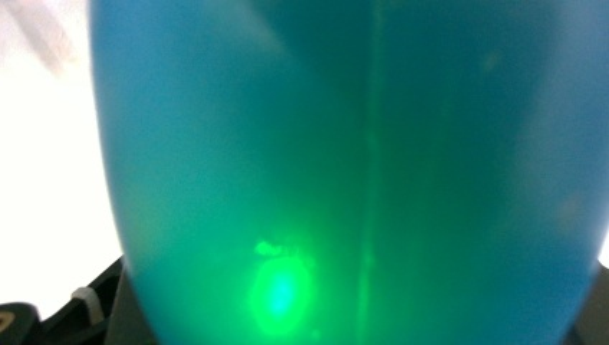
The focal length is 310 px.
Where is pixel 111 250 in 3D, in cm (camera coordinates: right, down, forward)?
(-11.4, 4.6, 18.3)

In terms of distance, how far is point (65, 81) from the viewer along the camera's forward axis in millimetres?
233

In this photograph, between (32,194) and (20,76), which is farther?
(20,76)

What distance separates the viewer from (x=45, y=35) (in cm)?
25.2

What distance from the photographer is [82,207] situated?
0.194 m

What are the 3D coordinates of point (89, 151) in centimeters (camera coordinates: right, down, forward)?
(-14.4, -1.4, 20.9)

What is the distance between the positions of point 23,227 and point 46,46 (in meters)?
0.149

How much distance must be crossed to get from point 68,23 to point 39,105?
0.261 feet

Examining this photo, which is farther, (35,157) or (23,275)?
(35,157)

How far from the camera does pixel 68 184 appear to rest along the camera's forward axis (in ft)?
0.658

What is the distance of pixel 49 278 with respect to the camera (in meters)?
0.179

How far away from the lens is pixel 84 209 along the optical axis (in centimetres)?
19.3

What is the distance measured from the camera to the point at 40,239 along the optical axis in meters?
0.188

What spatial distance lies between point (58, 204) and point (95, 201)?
0.079 ft

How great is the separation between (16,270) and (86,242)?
4.1cm

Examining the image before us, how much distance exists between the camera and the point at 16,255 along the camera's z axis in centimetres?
18.5

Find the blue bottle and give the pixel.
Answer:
(345, 160)
